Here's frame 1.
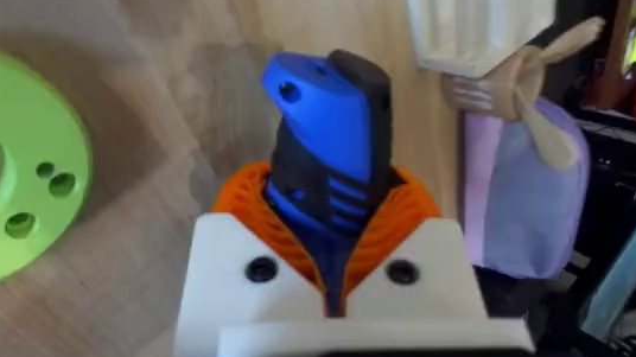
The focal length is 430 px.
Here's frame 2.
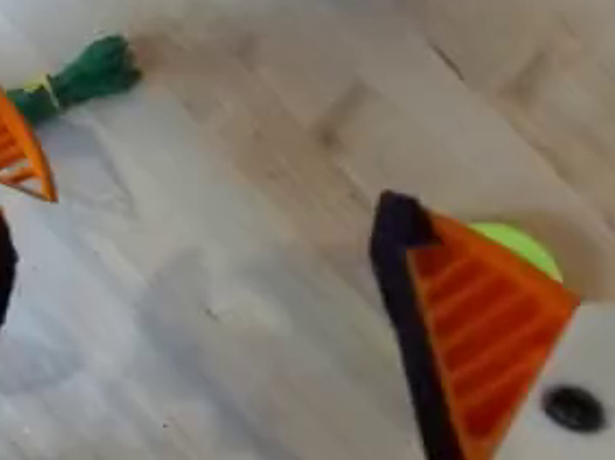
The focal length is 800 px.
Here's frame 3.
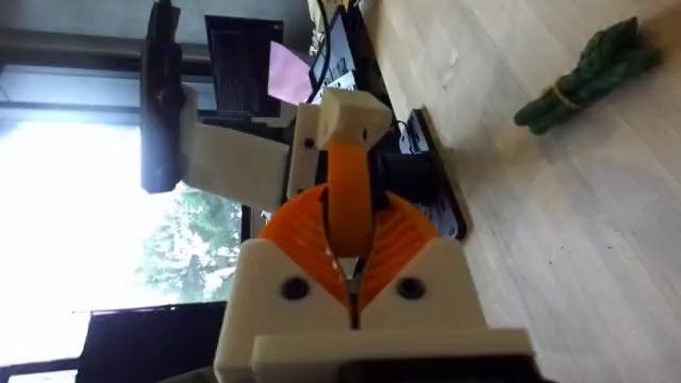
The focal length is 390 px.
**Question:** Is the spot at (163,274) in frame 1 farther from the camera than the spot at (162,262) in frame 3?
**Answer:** no

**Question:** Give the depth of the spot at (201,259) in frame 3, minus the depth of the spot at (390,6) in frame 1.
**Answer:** 238.0 centimetres

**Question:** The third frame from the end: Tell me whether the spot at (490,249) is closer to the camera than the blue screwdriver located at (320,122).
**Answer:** no

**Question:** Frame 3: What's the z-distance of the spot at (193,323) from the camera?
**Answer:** approximately 144.1 centimetres

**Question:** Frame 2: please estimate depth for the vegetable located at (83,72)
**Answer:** approximately 48.0 centimetres

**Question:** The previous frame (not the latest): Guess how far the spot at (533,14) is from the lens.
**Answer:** approximately 52.5 centimetres

